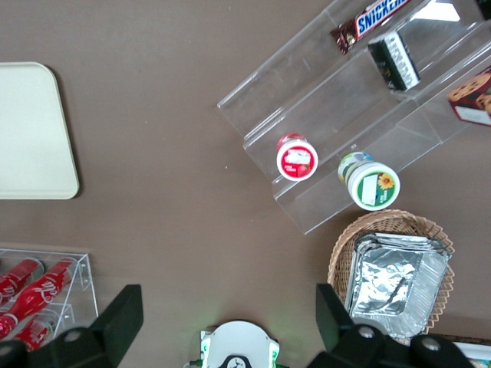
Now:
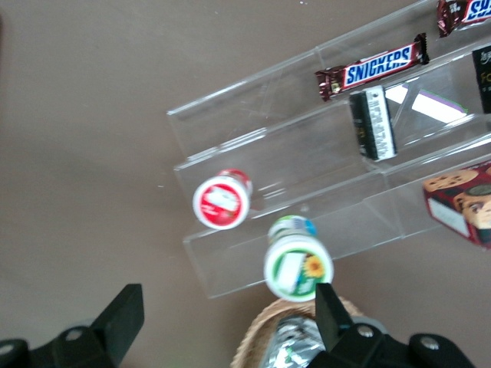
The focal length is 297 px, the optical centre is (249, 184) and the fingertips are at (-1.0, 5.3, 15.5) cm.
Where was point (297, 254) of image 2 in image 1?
[372, 176]
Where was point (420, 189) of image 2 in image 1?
[446, 101]
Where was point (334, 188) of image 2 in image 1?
[378, 122]
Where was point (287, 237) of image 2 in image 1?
[359, 167]
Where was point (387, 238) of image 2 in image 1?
[429, 147]
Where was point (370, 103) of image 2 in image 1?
[389, 47]
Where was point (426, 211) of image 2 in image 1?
[456, 117]
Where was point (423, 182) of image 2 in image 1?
[447, 95]
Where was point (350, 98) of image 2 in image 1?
[368, 47]
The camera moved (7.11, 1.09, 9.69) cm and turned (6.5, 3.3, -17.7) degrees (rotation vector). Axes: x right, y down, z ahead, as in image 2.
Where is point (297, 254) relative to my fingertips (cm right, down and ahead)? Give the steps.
In image 1: (372, 176)
Lens distortion: small
Corrected for the turn = (372, 176) rotated by (-6.5, -3.3, 17.7) degrees = (345, 244)
Shift in x = 345 - 297 = 48 px
Pixels from centre = 345 - 249 = 96 px
Depth = (focal length × move right - pixels from centre × move ahead) / shift = (297 × 7.11 - 96 × 9.69) / 48 = (2111.67 - 930.24) / 48 = 1181.43 / 48 = 24.6 cm
Right of the camera = (x - centre x) × depth / focal length = (297 - 249) × 24.6 / 297 = 4.0 cm
Down from the camera = (y - centre y) × depth / focal length = (254 - 184) × 24.6 / 297 = 5.8 cm
Offset = (right, down, depth) - fingertips = (4.0, 5.8, 24.6) - (-1.0, 5.3, 15.5) = (5.0, 0.5, 9.1) cm
Between the fingers? no
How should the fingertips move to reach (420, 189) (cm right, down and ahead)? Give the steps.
In image 1: (446, 101)
Lens distortion: small, but the shift is too small to rely on once the turn is undone
Depth ≈ 30.6 cm
Right of the camera ≈ 17.9 cm
Down from the camera ≈ 0.6 cm
Offset = (right, down, depth) - fingertips = (17.9, 0.6, 30.6) - (-1.0, 5.3, 15.5) = (18.9, -4.7, 15.1) cm
Between the fingers? no
